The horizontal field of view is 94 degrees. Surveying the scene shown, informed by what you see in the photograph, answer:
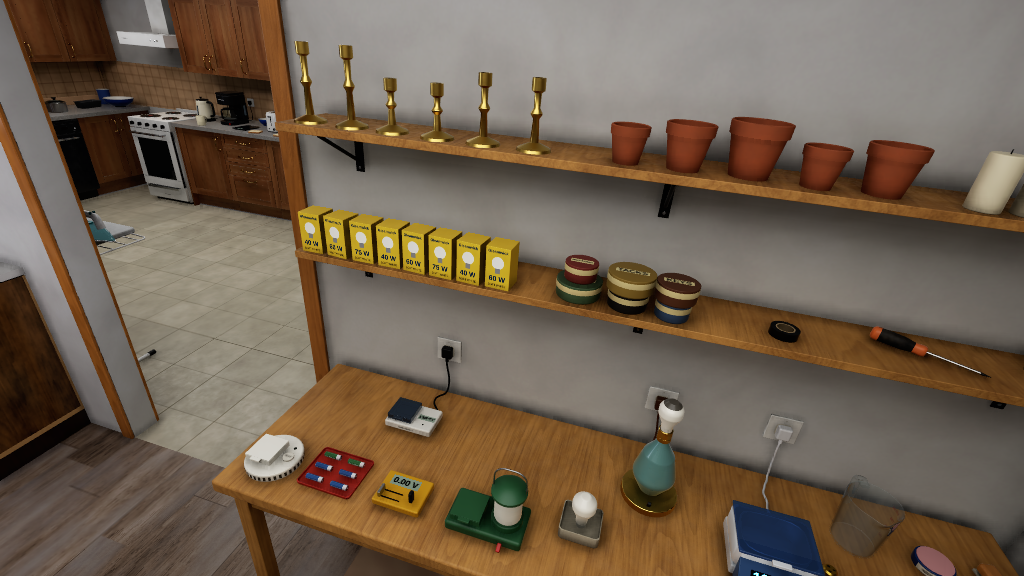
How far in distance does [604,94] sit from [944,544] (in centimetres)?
143.2

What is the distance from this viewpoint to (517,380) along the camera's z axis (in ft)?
5.069

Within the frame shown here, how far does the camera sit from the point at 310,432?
56.09 inches

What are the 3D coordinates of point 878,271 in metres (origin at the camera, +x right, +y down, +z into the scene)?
(0.842, -0.038, 1.098)

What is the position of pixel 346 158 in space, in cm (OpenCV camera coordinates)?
(-47.8, -37.4, 137.9)

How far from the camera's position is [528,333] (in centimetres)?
145.4

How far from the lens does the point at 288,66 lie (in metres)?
1.303

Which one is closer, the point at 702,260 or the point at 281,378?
the point at 702,260

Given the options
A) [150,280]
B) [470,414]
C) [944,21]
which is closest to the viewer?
[944,21]

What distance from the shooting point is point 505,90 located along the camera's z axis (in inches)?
46.00

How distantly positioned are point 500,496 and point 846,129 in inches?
43.07

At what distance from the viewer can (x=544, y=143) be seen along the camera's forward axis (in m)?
1.151

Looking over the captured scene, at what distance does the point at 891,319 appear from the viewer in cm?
113.4

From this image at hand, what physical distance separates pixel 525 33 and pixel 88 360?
2.501m

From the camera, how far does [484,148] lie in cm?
105.4

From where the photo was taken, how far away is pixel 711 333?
1.077 m

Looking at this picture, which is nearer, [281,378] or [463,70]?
[463,70]

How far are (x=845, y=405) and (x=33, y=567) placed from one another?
2880 millimetres

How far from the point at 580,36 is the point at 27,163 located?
2.104 meters

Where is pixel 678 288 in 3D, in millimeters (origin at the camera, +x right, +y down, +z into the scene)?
(369, 1, 1061)

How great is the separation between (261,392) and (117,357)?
719mm

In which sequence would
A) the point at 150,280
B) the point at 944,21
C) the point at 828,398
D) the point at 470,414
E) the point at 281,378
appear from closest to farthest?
the point at 944,21, the point at 828,398, the point at 470,414, the point at 281,378, the point at 150,280

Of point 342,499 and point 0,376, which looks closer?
point 342,499
